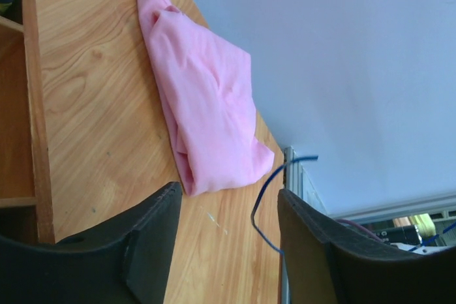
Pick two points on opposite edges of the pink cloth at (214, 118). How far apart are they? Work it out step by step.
Real size ≈ 20.1 cm
Endpoints: (189, 19), (232, 187)
Size in pixels = √((232 − 189)² + (187 − 19)²) = 173 px
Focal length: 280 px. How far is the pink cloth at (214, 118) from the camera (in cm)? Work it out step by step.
Depth = focal length × real size / size in pixels = 280 × 20.1 / 173 = 32.5 cm
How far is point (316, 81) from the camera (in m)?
0.575
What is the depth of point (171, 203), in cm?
12.0
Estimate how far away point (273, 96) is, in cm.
61.4
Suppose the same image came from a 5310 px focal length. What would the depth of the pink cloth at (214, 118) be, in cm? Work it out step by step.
Depth = focal length × real size / size in pixels = 5310 × 20.1 / 173 = 616.9 cm
